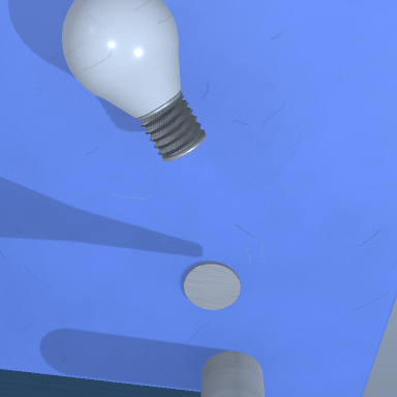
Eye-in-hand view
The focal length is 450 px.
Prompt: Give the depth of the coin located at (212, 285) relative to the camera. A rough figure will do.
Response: 0.19 metres.

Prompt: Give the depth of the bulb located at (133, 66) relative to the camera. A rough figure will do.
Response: 0.12 metres.

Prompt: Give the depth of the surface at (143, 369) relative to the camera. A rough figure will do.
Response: 0.22 metres.

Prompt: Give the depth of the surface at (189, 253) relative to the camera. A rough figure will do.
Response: 0.19 metres.

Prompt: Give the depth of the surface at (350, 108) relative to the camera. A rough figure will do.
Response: 0.16 metres.

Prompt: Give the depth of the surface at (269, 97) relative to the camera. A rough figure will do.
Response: 0.16 metres.

